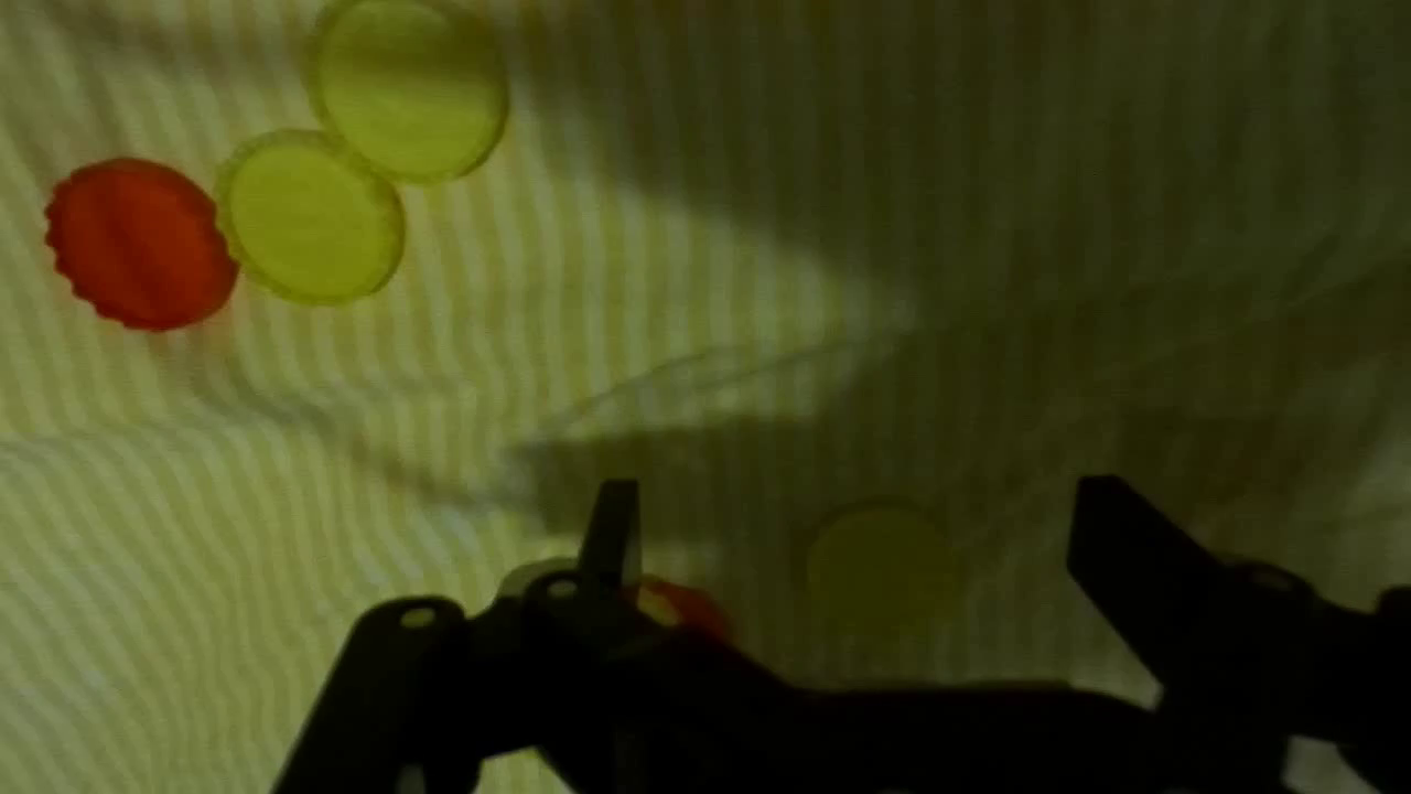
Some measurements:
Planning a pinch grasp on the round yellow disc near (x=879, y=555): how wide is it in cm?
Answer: 3.1 centimeters.
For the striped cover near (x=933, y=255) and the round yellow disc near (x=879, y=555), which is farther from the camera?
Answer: The round yellow disc.
